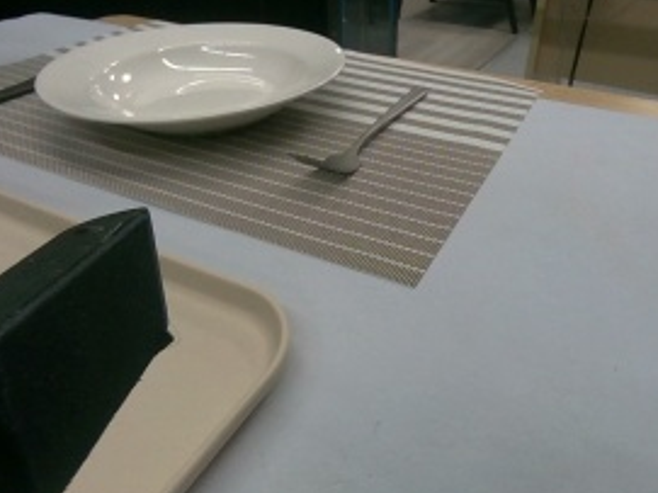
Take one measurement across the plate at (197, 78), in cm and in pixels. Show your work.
Real size ≈ 19.6 cm
Edges: (37, 87), (337, 71)
Size in pixels = √((337 - 37)² + (87 - 71)²) = 300 px
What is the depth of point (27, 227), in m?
0.265
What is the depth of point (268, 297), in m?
0.212
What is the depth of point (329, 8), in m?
1.585
